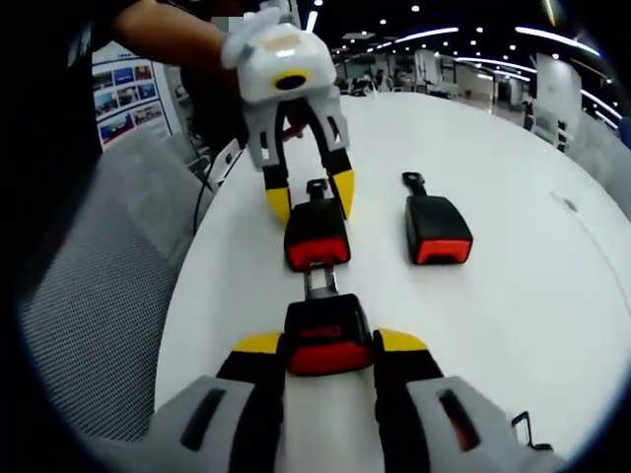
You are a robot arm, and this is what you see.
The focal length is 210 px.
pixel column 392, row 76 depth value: 3.922 meters
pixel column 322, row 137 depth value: 0.182 meters
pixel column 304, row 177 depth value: 0.296 meters
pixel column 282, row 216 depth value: 0.196 meters
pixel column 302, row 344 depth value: 0.103 meters
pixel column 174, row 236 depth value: 0.236 meters
